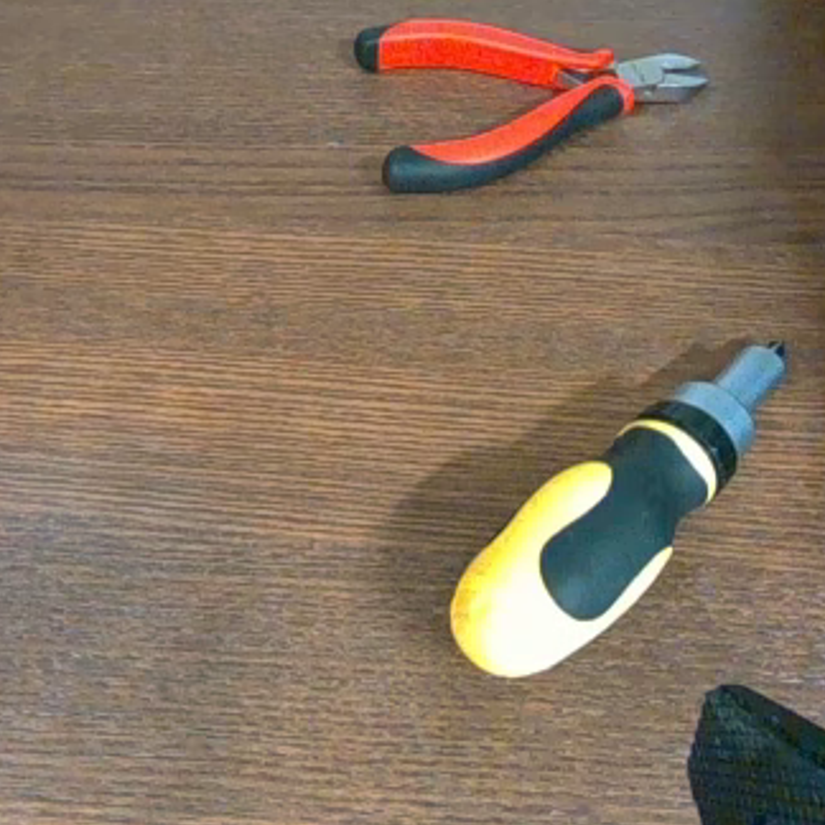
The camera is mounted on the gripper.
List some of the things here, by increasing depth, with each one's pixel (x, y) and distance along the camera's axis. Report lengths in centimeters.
yellow and black screwdriver: [586, 546], 16.4 cm
red and black pliers: [594, 87], 25.1 cm

